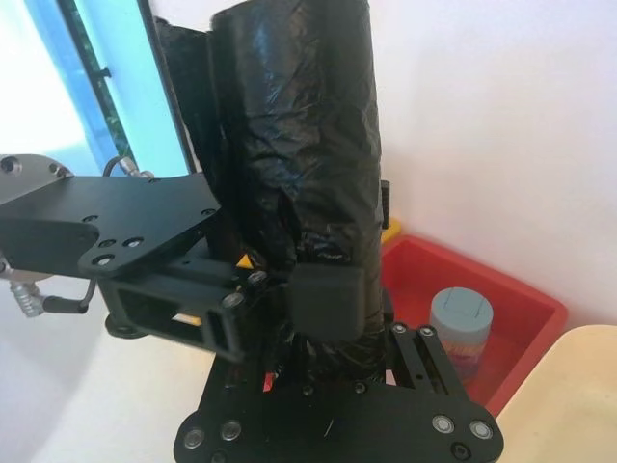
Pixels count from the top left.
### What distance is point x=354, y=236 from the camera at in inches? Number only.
4.1

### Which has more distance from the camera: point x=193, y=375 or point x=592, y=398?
point x=193, y=375

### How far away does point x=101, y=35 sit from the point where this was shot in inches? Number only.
49.1

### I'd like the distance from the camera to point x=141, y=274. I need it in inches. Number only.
3.9

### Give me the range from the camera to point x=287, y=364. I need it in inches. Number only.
5.3

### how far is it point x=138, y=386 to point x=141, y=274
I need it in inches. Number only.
14.0

